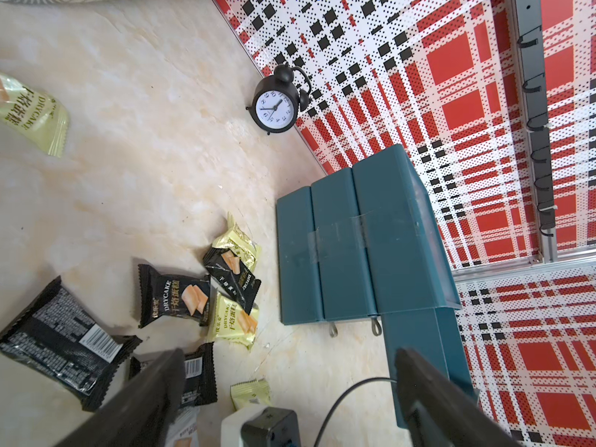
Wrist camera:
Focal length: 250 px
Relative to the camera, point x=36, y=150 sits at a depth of 19.9 centimeters.
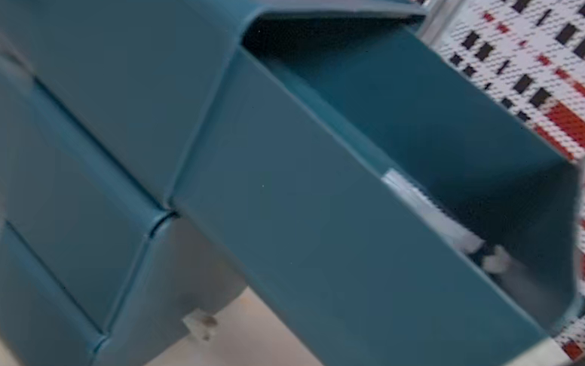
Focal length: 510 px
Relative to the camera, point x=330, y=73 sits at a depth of 34.1 centimeters.
